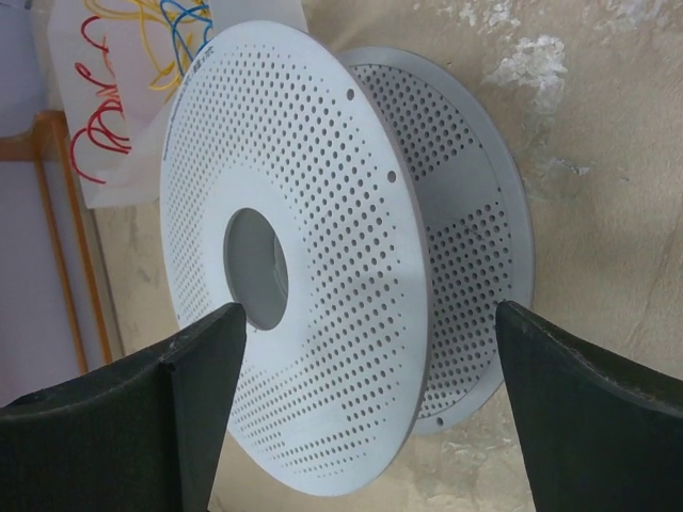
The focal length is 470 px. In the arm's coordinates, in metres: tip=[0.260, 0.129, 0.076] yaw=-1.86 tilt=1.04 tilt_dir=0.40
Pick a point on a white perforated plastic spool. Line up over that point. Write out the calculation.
White perforated plastic spool: pixel (471, 196)
Where the gripper would land: (370, 310)
Error right in the picture ≈ -0.007 m (measured in the arm's xy plane; from this camera angle, the point appears right of the landing spot)
Error up in the picture ≈ 0.035 m
Picture right, in the arm's axes = (cos(yaw), sin(yaw)) = (cos(-1.86), sin(-1.86)) = (-0.285, -0.958)
Picture up, in the arm's axes = (-sin(yaw), cos(yaw)) = (0.958, -0.285)
Move = error right · picture right + error up · picture up = -0.007 · (-0.285, -0.958) + 0.035 · (0.958, -0.285) = (0.036, -0.003) m
Goal = tip + move = (0.260, 0.129) + (0.036, -0.003) = (0.296, 0.126) m
Length of the move = √(0.036² + (-0.003)²) = 0.036 m
Lined up before the move (within 0.02 m)? 0.036 ≥ 0.02, so no
